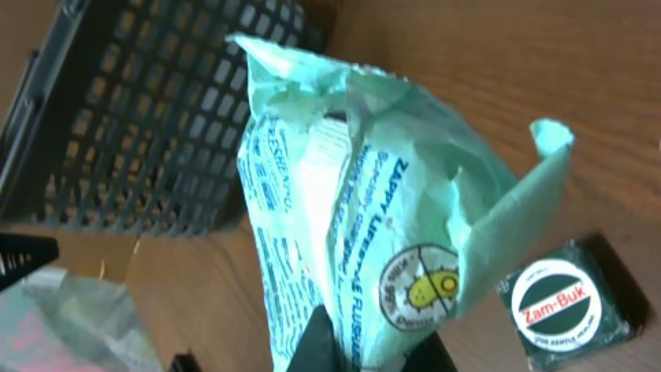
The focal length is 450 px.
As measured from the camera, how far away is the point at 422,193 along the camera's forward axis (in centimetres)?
6.4

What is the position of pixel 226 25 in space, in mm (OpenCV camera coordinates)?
(-116, -181, 502)

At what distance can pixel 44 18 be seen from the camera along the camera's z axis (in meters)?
0.735

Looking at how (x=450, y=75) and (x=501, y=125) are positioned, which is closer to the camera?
(x=501, y=125)

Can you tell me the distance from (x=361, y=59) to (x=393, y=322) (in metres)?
0.494

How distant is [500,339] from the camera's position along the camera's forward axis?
31.6 centimetres

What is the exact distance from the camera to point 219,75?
0.524 metres

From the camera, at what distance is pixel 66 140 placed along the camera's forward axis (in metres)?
0.453

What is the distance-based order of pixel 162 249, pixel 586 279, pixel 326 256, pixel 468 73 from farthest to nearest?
pixel 162 249 > pixel 468 73 > pixel 586 279 > pixel 326 256

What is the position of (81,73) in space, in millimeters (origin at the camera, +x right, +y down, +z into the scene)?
(-238, -108, 435)

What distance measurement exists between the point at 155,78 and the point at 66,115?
9.3 cm

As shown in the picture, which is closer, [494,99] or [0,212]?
[494,99]

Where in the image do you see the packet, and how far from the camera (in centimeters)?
(360, 205), 6.8 centimeters

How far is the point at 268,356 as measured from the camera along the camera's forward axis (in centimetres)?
50.9

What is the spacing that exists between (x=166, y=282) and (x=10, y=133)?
1.052 ft

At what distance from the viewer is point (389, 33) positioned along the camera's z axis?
0.502 meters

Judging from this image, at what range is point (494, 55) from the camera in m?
0.384

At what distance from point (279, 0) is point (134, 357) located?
86.1 cm
